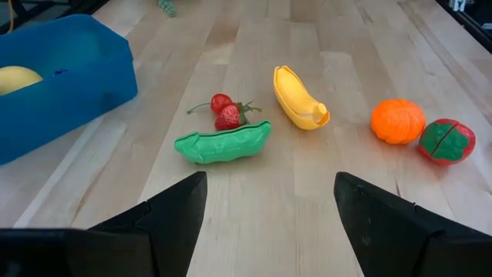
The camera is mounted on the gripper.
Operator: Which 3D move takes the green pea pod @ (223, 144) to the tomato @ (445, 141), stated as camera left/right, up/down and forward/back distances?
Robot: 0.21 m to the right, 0.00 m up, 0.00 m forward
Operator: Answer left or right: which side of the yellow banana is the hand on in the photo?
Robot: left
